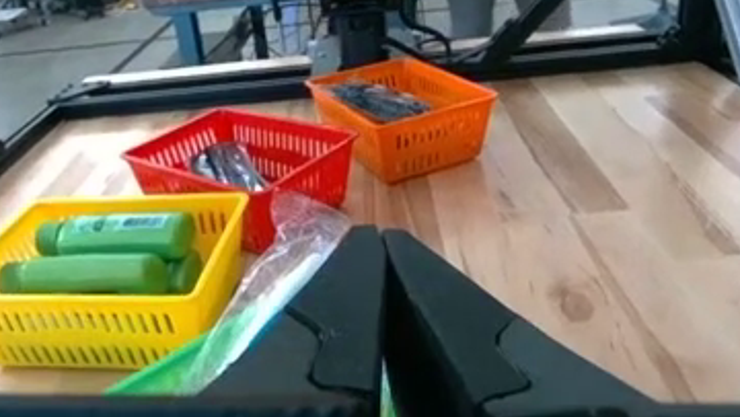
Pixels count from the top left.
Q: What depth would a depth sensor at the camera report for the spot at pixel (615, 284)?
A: Roughly 398 mm.
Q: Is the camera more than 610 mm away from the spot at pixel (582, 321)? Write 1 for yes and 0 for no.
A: 0
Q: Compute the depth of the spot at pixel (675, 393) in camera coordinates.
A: 323 mm, roughly.
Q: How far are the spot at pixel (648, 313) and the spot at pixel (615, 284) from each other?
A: It comes to 28 mm.
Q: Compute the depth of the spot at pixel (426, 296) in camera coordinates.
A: It's roughly 81 mm from the lens.
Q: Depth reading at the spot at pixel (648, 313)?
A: The spot at pixel (648, 313) sits about 374 mm away.
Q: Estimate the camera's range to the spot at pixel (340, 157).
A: Somewhere near 497 mm.
